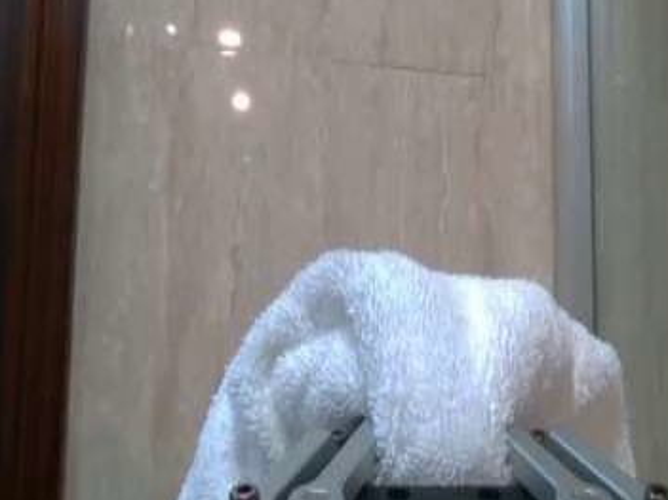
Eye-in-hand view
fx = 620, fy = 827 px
<question>What's the depth of the spot at pixel (x=537, y=63) in this frame, in mm?</question>
<answer>roughly 623 mm</answer>
<question>does the spot at pixel (x=463, y=210) sit further than 290 mm away from the lens
Write 1 for yes and 0 for no.</question>
<answer>1</answer>
<question>Estimate how far from the lens the spot at pixel (x=265, y=257) is. (in mm)</question>
<answer>roughly 595 mm</answer>
<question>How far does the camera sit from the spot at pixel (x=200, y=183), in mm?</question>
<answer>roughly 596 mm</answer>
